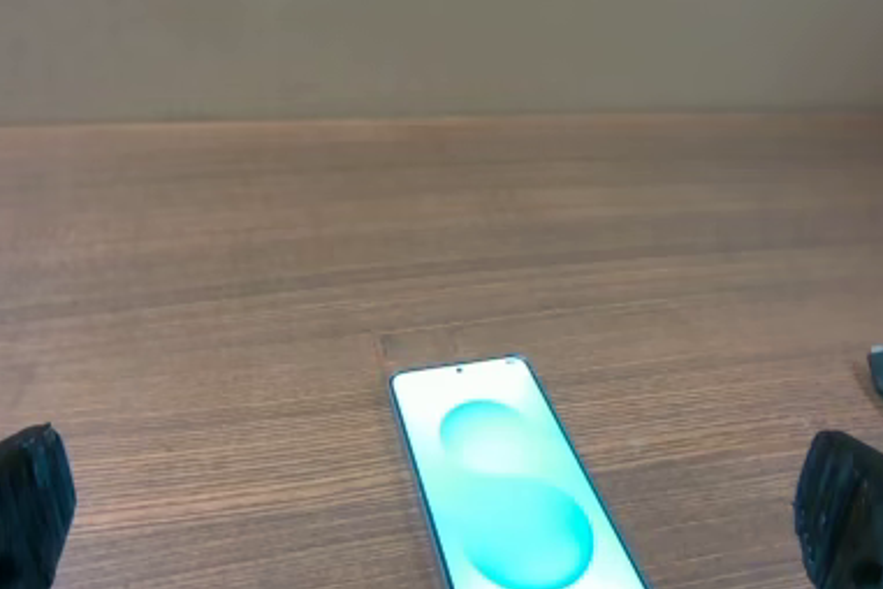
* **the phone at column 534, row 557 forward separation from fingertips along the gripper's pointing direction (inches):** 4.7
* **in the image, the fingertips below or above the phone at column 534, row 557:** above
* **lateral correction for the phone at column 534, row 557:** right
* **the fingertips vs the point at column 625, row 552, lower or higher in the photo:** higher
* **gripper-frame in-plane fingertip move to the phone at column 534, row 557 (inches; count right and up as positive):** (1.3, -6.6)
